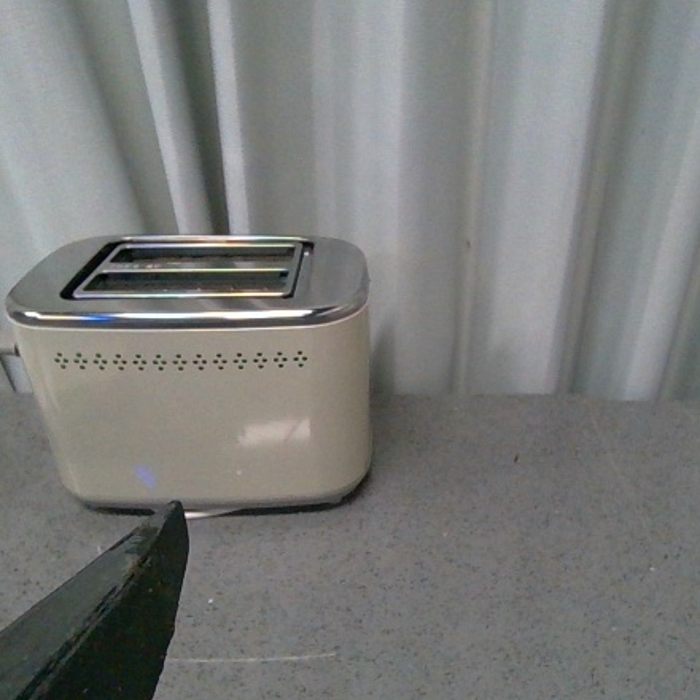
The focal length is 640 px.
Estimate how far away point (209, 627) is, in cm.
41.4
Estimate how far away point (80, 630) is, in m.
0.070
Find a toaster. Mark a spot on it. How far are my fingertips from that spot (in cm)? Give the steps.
Where the fingertips would meet: at (432, 519), depth ~ 10.0 cm
Toaster: at (196, 365), depth ~ 42.5 cm
Forward = object depth - fingertip depth = 42.5 - 10.0 = 32.5 cm
Right of the fingertips ~ -13.3 cm
Down from the fingertips ~ -3.1 cm
Distance = sqrt(forward**2 + right**2 + down**2) = sqrt(32.5**2 + (-13.3)**2 + (-3.1)**2) = 35.3 cm
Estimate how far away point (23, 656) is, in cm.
6.6
